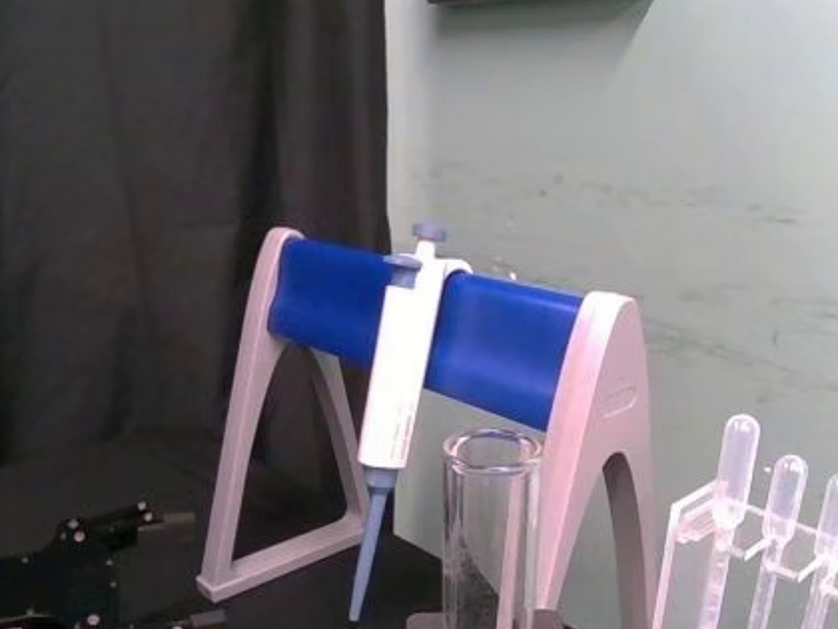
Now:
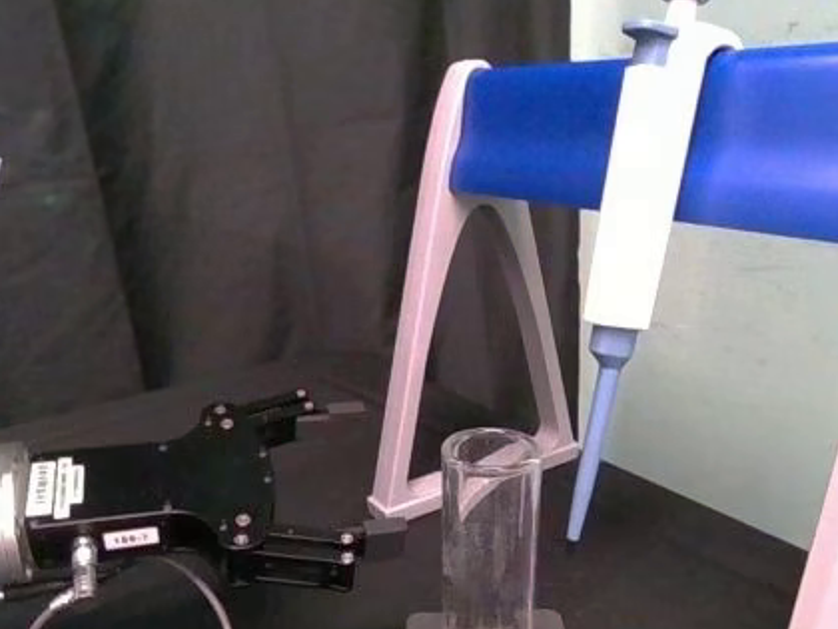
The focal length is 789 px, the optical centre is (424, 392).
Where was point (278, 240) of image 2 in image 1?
[119, 329]
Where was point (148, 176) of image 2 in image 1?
out of view
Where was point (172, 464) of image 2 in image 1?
[33, 574]
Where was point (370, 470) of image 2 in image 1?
[199, 553]
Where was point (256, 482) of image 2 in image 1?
[104, 586]
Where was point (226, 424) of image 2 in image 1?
[78, 537]
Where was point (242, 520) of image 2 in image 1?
[92, 619]
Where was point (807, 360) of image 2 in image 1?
hidden
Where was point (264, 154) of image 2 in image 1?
[108, 254]
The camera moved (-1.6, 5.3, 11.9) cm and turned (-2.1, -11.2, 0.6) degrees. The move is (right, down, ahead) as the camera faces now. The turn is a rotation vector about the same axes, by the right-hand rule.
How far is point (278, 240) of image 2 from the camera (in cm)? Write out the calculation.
Same point in image 1: (119, 329)
Lens distortion: small
With the camera's turn undone = (119, 329) rotated by (2.1, 11.2, -0.6) degrees = (284, 306)
Disparity in y = 306 - 240 = 66 px
Pixels from centre = 306 - 392 = -86 px
Depth = (focal length * move down - pixels from centre * move ahead) / disparity = (789 * 5.3 - (-86) * 11.9) / 66 = (4181.7 - (-1023.4)) / 66 = 5205.1 / 66 = 78.9 cm
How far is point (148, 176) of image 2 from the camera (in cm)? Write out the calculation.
Same point in image 1: out of view, so can't triangulate
Estimated depth: about 70.1 cm
